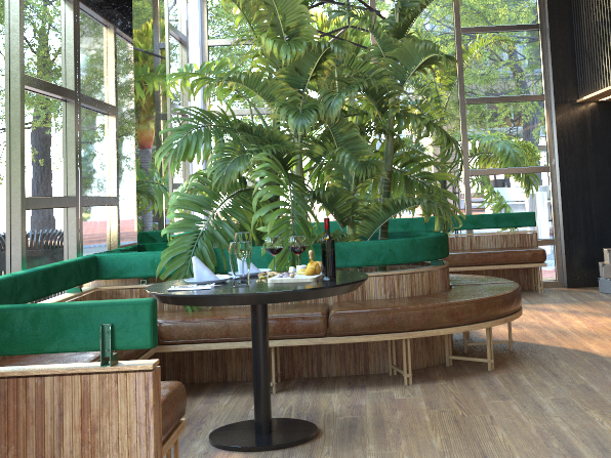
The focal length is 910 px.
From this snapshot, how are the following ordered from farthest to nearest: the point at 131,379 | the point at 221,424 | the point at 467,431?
the point at 221,424
the point at 467,431
the point at 131,379

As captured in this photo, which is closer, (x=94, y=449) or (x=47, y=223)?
(x=94, y=449)

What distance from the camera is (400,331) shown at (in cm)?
554

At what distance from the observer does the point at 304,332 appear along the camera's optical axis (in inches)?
217

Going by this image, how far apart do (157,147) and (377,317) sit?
7.53ft

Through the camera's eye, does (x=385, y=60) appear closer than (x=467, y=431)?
No

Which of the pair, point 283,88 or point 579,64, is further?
point 579,64

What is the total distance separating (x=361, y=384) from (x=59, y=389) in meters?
2.83

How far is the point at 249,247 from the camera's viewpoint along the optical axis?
439 cm

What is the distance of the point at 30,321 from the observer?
10.5ft

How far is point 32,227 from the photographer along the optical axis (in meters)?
5.50

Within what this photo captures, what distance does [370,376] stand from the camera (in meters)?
5.95

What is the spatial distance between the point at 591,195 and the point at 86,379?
25.7 ft

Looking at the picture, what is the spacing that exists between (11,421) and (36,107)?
2804 millimetres

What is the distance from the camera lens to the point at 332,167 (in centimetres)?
649

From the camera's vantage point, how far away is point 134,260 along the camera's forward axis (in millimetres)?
6062

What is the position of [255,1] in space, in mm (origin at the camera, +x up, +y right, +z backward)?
(1643, -367, -6476)

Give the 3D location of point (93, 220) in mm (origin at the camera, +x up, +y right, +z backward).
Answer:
(65, -1399, -6188)

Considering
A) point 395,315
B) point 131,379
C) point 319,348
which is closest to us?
point 131,379

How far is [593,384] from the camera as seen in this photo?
5.33 m

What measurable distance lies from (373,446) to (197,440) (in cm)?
90

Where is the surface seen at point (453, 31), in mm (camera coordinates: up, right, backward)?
(2252, 1692, -10164)

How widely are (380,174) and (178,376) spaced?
6.22 ft
